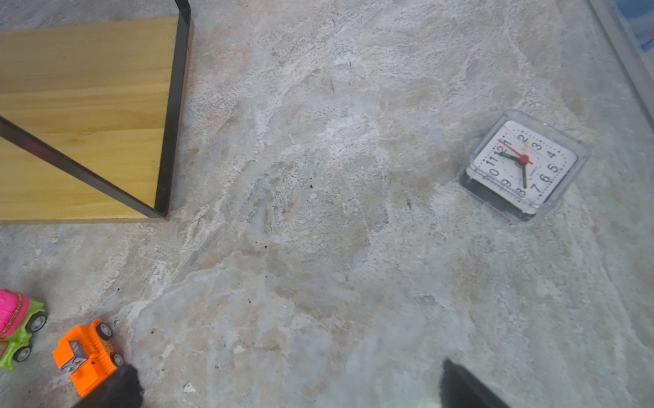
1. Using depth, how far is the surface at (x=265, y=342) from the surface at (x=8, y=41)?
Around 39.2 cm.
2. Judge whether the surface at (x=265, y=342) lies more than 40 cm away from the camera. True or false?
False.
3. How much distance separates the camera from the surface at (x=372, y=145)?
Around 27.5 cm.
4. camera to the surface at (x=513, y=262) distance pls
Around 24.8 cm.
